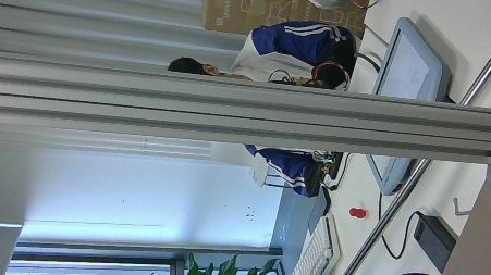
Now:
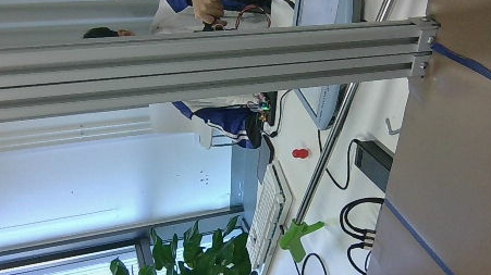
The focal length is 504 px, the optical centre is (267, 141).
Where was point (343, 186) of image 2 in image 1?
[396, 255]
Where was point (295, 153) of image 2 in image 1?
[352, 212]
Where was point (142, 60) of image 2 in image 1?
[240, 103]
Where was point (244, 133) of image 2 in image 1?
[302, 179]
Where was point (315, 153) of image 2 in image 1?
[373, 216]
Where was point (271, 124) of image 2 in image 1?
[333, 177]
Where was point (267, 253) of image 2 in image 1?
out of view
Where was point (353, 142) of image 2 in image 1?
[415, 214]
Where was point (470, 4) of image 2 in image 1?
out of view
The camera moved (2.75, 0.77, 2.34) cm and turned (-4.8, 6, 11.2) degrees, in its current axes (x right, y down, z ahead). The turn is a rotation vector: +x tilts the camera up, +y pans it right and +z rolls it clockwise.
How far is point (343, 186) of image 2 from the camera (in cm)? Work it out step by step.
Match in image 1: (396, 255)
Lens distortion: small
Without the rotation = (396, 255) rotated by (4.8, -6, -11.2) degrees = (355, 188)
Disparity in x = 355 - 343 = 12 px
Pixels from centre = 355 - 267 = 88 px
Depth = (focal length * move right - pixels from centre * move ahead) / disparity = (504 * 2.75 - 88 * 2.34) / 12 = (1386 - 205.92) / 12 = 1180.08 / 12 = 98.3 cm
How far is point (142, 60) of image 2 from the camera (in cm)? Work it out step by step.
Match in image 1: (240, 103)
Lens distortion: small
Without the rotation = (240, 103) rotated by (4.8, -6, -11.2) degrees = (175, 71)
Disparity in x = 175 - 142 = 33 px
Pixels from centre = 175 - 267 = -92 px
Depth = (focal length * move right - pixels from centre * move ahead) / disparity = (504 * 2.75 - (-92) * 2.34) / 33 = (1386 - (-215.28)) / 33 = 1601.28 / 33 = 48.5 cm
